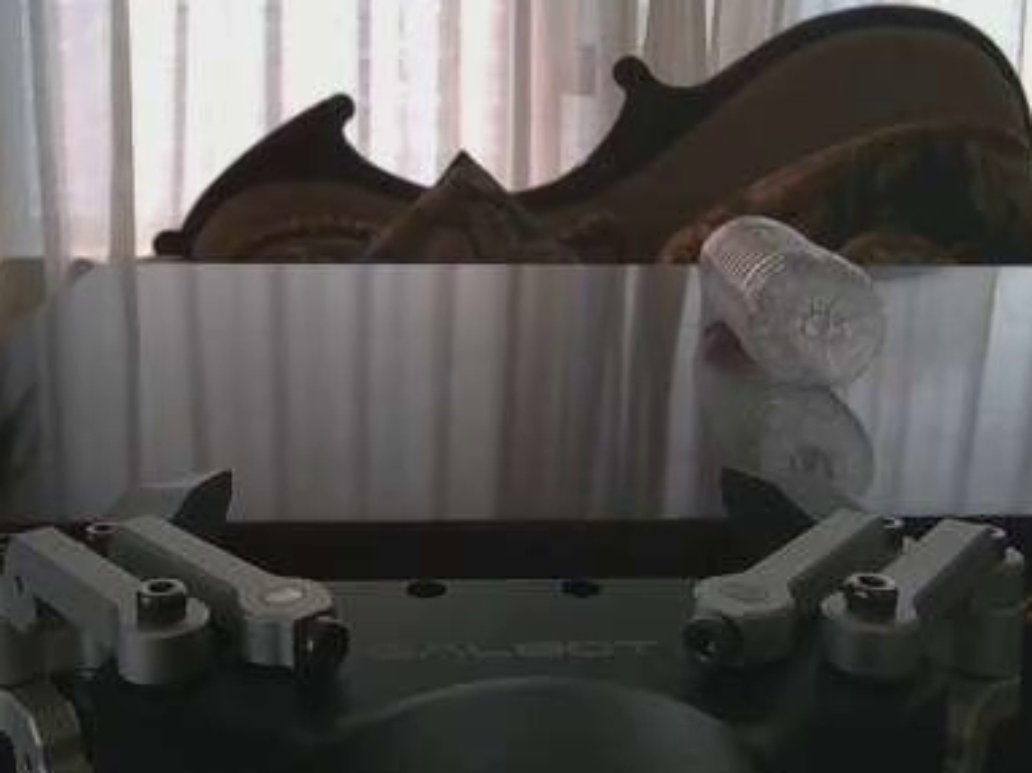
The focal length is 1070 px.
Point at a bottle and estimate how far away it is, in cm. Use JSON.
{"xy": [801, 305], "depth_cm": 46.8}
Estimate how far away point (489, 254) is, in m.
1.661
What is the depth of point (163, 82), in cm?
251.1
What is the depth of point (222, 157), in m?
2.525
